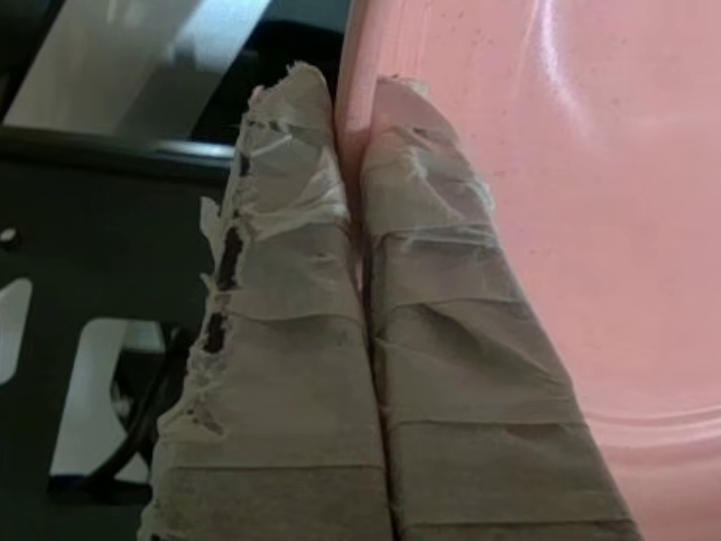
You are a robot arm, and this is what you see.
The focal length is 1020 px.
is the camera less than 100 mm away from the spot at [626, 8]
Answer:
no
From the camera's point of view, which is nearer: the spot at [209, 70] or the spot at [661, 329]?
Answer:
The spot at [661, 329].
From the camera, how far is the spot at [491, 49] in mm? Roughly is fine.
Answer:
Roughly 149 mm from the viewpoint.
Need to know the nearer one: the spot at [704, 91] or the spot at [668, 466].
Answer:
Closer: the spot at [704, 91]
What's the distance to the spot at [508, 175] from the camera position in mm? Roughly is fine.
Answer:
I'd say 162 mm.
Quick check: how far is the spot at [209, 70] from the spot at [626, 8] in mm? Roughly is fine.
Answer:
Just about 330 mm.
